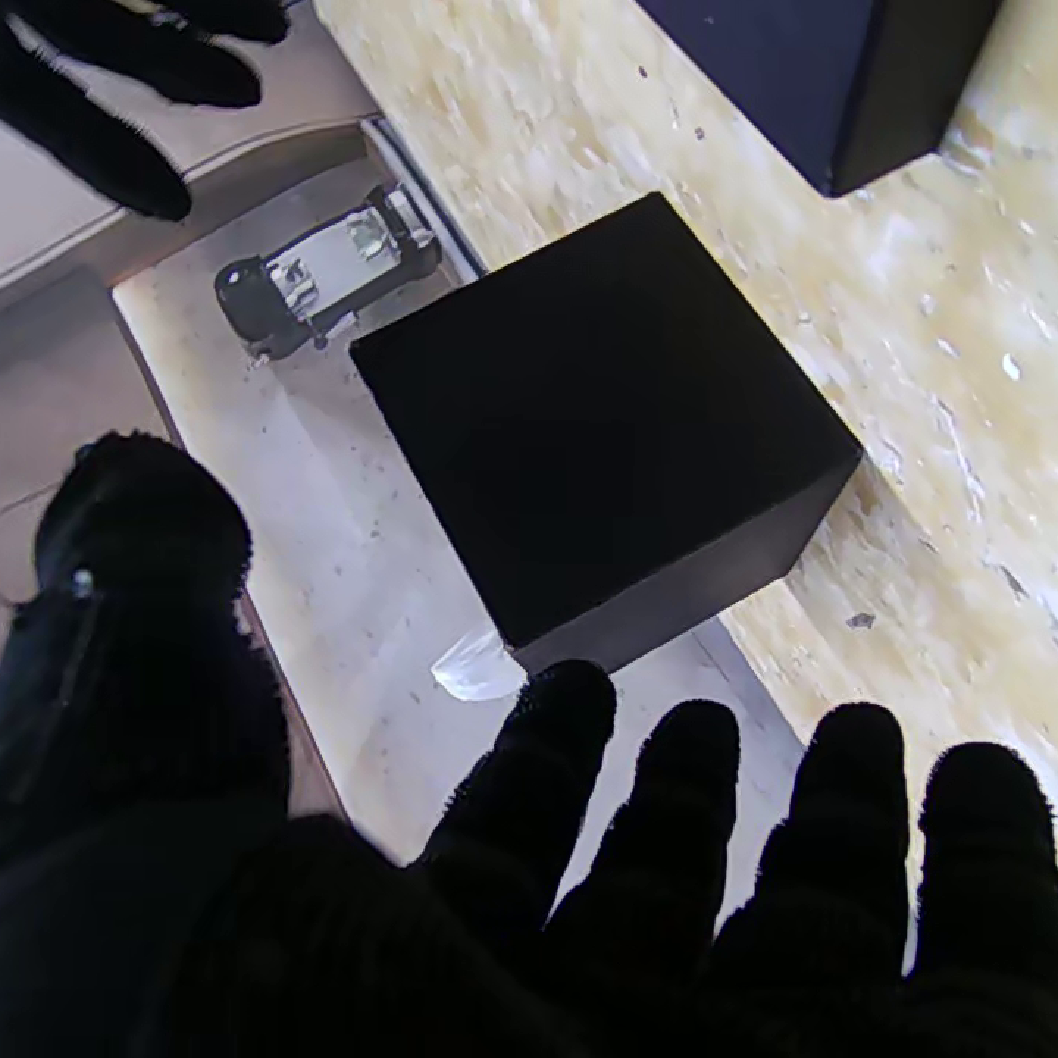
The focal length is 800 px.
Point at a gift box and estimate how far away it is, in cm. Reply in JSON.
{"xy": [601, 434], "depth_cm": 30.0}
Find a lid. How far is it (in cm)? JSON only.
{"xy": [830, 74], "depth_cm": 16.4}
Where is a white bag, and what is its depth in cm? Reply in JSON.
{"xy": [476, 673], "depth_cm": 28.2}
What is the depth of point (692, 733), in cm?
14.6
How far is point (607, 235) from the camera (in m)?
0.330
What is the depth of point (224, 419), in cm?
76.0
